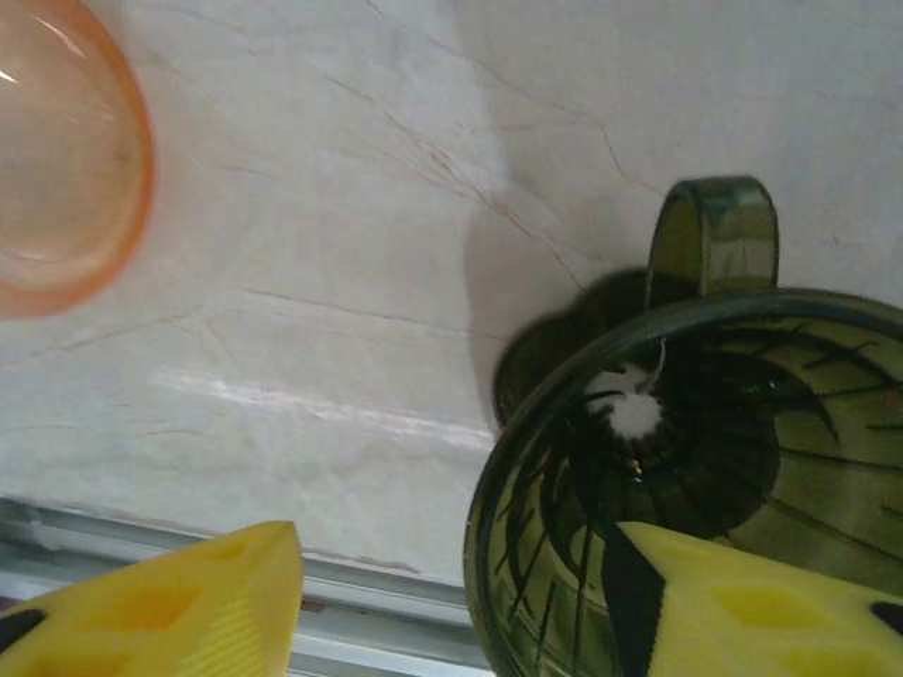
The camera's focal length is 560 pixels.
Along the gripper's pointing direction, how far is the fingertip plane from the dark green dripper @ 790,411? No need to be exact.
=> 5cm
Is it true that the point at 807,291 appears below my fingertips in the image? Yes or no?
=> no
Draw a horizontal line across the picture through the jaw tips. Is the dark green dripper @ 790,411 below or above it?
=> above
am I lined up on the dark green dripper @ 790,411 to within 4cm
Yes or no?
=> no
